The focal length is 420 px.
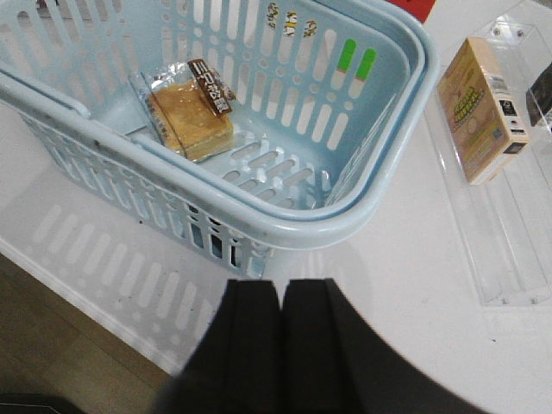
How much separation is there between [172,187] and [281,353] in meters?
0.171

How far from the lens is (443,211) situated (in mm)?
478

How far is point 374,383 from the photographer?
7.0 centimetres

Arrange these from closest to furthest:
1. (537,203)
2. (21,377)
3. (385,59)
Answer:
(385,59)
(537,203)
(21,377)

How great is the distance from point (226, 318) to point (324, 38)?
0.328m

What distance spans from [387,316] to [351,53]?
24.8 centimetres

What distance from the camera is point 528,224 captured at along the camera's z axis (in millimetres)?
485

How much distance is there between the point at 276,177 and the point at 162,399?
0.394 m

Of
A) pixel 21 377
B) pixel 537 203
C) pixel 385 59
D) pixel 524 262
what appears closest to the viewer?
pixel 385 59

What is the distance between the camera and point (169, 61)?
0.489m

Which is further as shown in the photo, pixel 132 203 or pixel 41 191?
pixel 41 191

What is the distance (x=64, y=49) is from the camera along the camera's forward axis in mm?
376

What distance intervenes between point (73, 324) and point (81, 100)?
0.949m

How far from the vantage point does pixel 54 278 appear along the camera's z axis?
382mm

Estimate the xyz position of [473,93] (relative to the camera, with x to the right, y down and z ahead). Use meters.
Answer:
(0.227, -0.118, 0.487)

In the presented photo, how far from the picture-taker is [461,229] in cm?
46.9

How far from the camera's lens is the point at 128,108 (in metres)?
0.481

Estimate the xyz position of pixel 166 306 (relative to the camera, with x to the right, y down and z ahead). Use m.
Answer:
(-0.095, 0.098, 0.382)

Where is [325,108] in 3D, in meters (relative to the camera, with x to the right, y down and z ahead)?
(0.053, -0.090, 0.433)

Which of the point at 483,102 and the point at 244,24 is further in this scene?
the point at 483,102

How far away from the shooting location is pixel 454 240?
1.513 ft

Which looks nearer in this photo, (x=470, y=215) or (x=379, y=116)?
(x=379, y=116)

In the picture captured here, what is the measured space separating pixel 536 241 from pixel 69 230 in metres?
0.490
